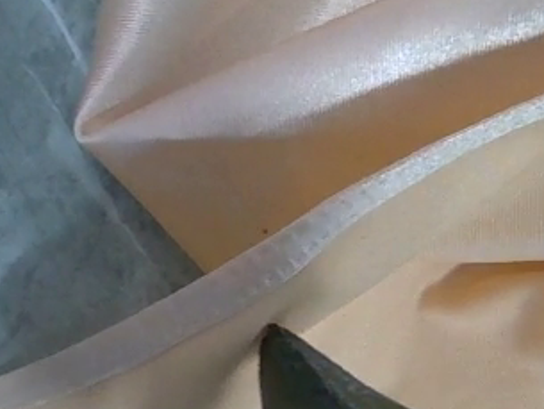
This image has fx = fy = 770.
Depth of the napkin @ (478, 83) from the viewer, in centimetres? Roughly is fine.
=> The napkin @ (478, 83) sits about 13 cm away.
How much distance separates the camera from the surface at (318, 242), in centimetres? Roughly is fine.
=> 13 cm from the camera.
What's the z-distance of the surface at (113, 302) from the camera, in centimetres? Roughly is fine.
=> Roughly 17 cm.
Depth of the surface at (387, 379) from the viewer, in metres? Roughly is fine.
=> About 0.18 m from the camera.
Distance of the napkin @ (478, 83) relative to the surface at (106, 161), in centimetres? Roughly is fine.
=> Looks like 7 cm.
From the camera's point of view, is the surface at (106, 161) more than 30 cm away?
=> nope
